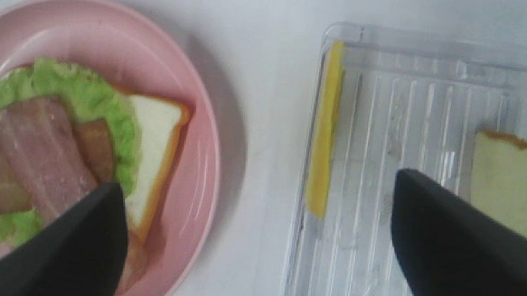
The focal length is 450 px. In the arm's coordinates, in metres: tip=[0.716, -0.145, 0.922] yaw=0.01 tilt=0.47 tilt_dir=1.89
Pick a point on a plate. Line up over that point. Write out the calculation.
Plate: pixel (100, 34)
Spot straight below the gripper: (284, 161)
Gap right in the picture ~ -0.122 m
Gap up in the picture ~ 0.083 m
Picture right, in the arm's axes = (cos(yaw), sin(yaw)) = (cos(0.01), sin(0.01)) = (1.000, 0.010)
Picture up, in the arm's axes = (-sin(yaw), cos(yaw)) = (-0.010, 1.000)
Move = gap right * picture right + gap up * picture up = -0.122 * (1.000, 0.010) + 0.083 * (-0.010, 1.000) = (-0.123, 0.082) m
Goal = tip + move = (0.716, -0.145) + (-0.123, 0.082) = (0.593, -0.063) m
Distance to move = sqrt((-0.123)**2 + 0.082**2) = 0.148 m
Lined up already (within 0.02 m)? 0.148 >= 0.02, so no
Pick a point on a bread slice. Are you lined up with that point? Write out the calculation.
Bread slice: pixel (506, 161)
Spot straight below the gripper: (284, 161)
Gap right in the picture ~ 0.118 m
Gap up in the picture ~ 0.004 m
Picture right, in the arm's axes = (cos(yaw), sin(yaw)) = (cos(0.01), sin(0.01)) = (1.000, 0.010)
Picture up, in the arm's axes = (-sin(yaw), cos(yaw)) = (-0.010, 1.000)
Move = gap right * picture right + gap up * picture up = 0.118 * (1.000, 0.010) + 0.004 * (-0.010, 1.000) = (0.118, 0.005) m
Goal = tip + move = (0.716, -0.145) + (0.118, 0.005) = (0.834, -0.140) m
Distance to move = sqrt(0.118**2 + 0.005**2) = 0.118 m
Lined up (within 0.02 m)? 0.118 >= 0.02, so no
